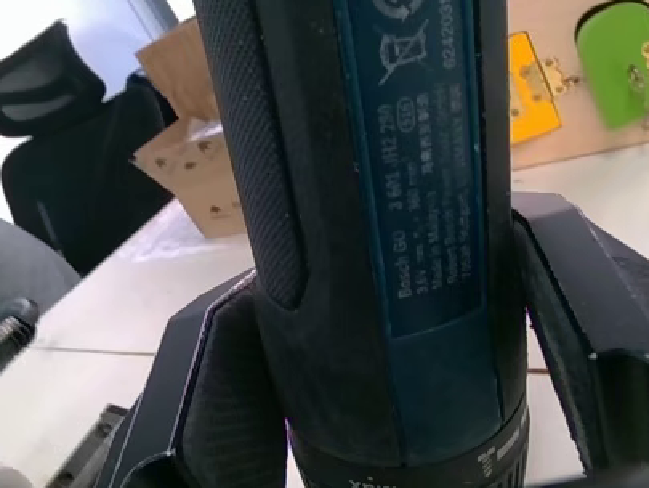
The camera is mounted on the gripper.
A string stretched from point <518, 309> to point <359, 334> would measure 24 mm.
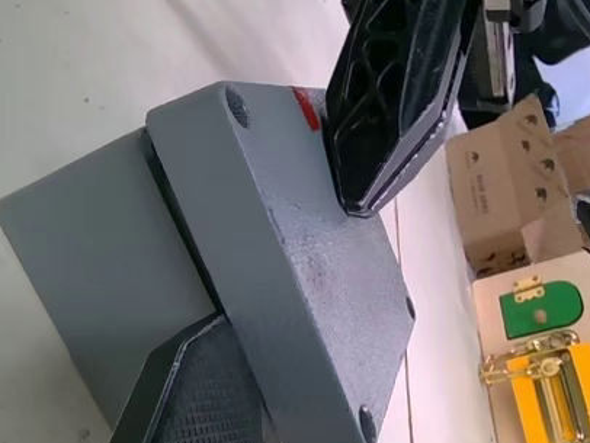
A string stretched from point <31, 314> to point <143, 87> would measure 76 mm.
